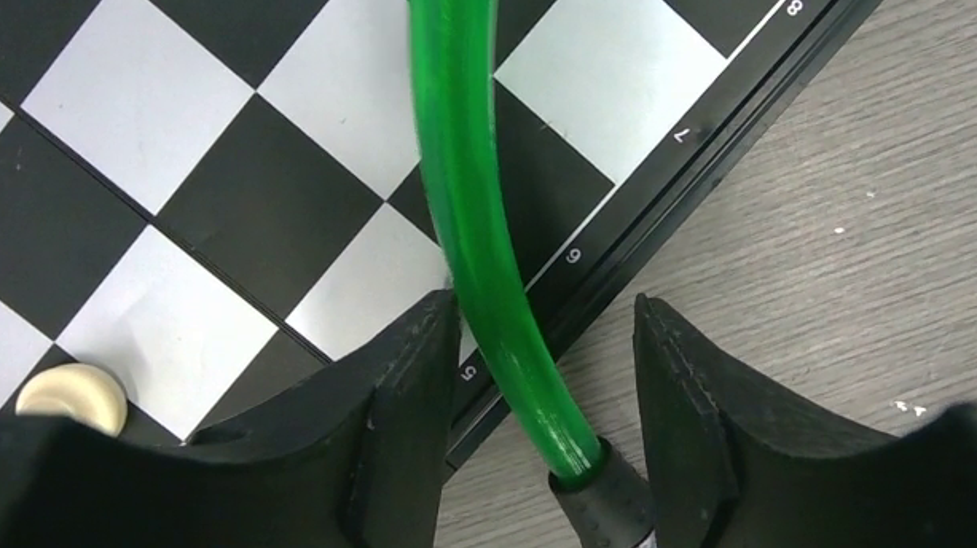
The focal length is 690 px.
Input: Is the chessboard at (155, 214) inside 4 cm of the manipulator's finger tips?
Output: no
